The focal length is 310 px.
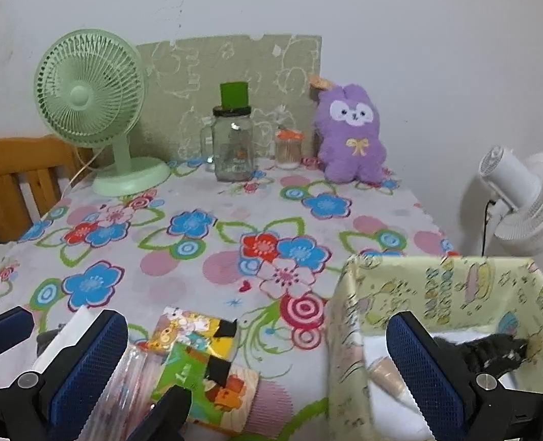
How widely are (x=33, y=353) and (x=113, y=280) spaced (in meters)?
0.141

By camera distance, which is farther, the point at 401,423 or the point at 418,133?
the point at 418,133

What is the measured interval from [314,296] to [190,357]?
0.529 ft

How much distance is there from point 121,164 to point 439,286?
0.597 metres

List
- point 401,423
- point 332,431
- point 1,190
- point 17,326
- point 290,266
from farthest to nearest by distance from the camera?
point 1,190, point 290,266, point 401,423, point 332,431, point 17,326

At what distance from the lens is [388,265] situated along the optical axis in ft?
0.754

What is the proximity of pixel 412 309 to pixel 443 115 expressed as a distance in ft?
2.031

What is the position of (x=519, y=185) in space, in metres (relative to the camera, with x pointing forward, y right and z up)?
(0.556, 0.574, 0.083)

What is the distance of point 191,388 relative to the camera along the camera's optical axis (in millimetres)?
197

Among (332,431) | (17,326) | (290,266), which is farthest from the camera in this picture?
(290,266)

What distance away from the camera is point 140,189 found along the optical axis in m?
0.572

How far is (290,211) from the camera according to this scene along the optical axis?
496 millimetres

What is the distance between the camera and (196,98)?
2.128ft

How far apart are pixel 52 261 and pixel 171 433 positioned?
417 millimetres

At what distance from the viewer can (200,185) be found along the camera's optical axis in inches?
23.08

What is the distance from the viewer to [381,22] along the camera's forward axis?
0.561 m

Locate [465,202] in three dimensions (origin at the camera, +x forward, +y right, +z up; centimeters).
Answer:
(78.6, 56.3, 5.4)

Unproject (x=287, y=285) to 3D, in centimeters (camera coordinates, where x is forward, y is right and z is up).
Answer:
(35.0, 1.8, -7.3)

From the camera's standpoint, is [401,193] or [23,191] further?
[23,191]

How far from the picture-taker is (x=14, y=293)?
1.022ft

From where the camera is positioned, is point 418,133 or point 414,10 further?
point 418,133

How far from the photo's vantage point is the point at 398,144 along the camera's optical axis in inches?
27.84

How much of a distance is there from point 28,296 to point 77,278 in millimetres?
78
